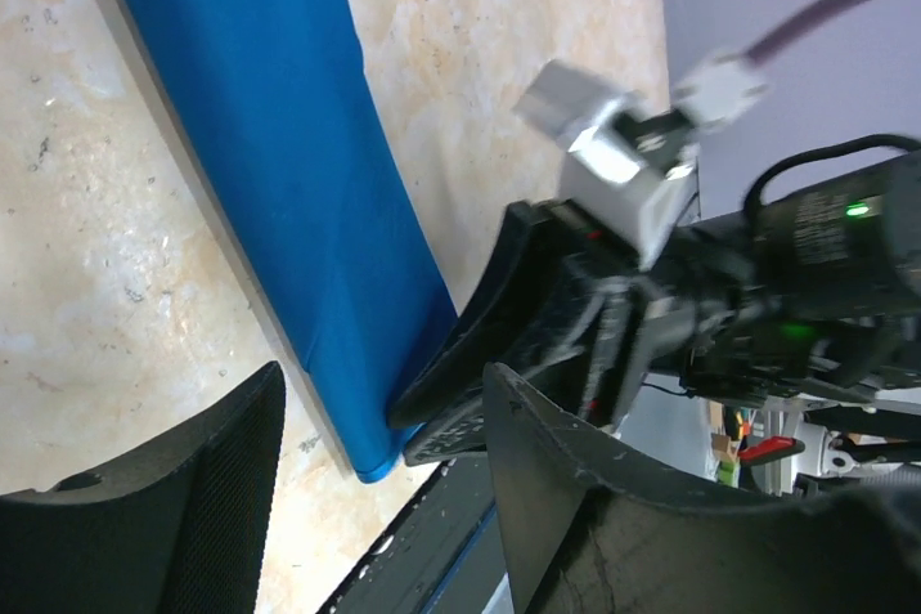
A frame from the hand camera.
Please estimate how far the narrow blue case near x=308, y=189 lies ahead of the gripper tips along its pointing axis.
About 0.087 m.
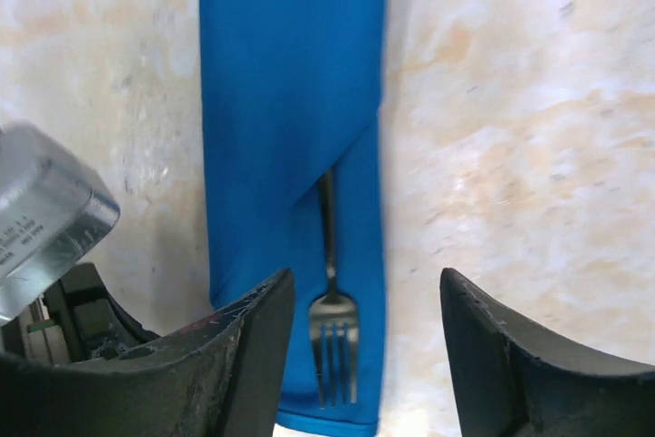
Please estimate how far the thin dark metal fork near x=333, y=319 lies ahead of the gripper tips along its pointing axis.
About 0.017 m.
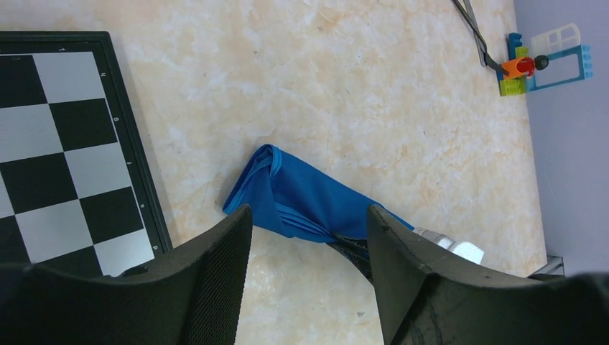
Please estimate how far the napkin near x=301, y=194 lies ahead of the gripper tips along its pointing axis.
About 0.118 m.
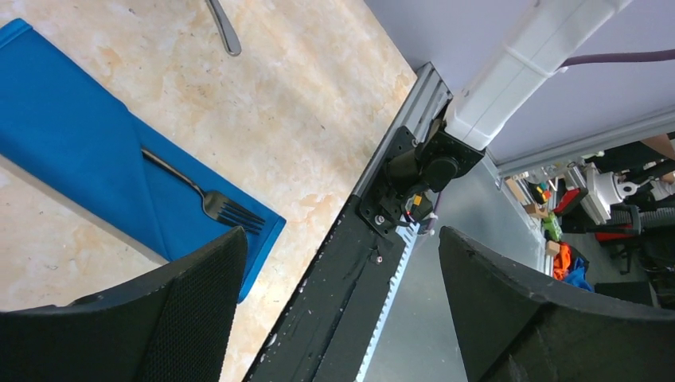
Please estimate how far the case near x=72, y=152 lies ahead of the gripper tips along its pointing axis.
About 0.100 m.
